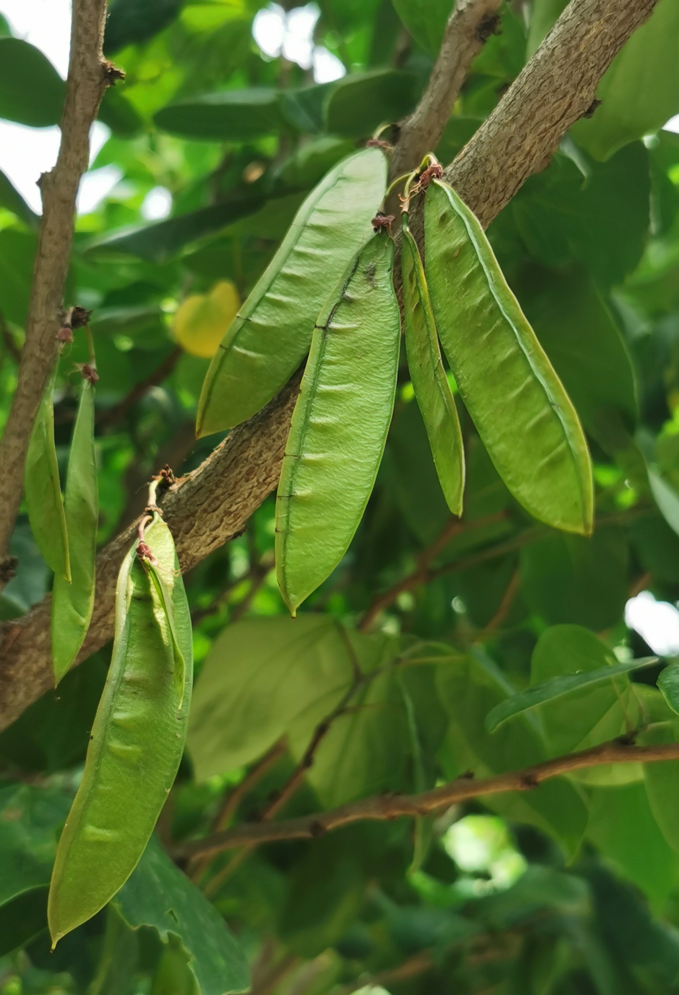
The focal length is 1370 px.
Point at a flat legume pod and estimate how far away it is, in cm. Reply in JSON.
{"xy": [125, 743], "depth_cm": 26.8}
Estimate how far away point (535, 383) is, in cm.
26.8
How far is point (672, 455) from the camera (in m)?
0.451
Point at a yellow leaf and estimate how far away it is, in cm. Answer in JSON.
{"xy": [206, 319], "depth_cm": 43.9}
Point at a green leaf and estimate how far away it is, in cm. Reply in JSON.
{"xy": [270, 686], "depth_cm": 41.9}
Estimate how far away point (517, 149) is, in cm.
29.9
